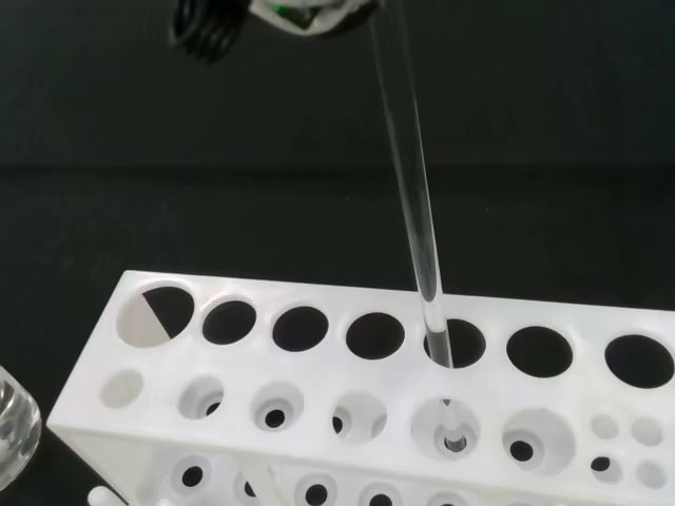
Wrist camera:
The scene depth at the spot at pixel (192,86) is 512 millimeters.
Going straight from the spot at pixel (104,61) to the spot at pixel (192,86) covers 100 millimeters.
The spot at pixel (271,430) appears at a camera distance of 220 millimeters.
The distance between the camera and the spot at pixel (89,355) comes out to 246 millimeters.
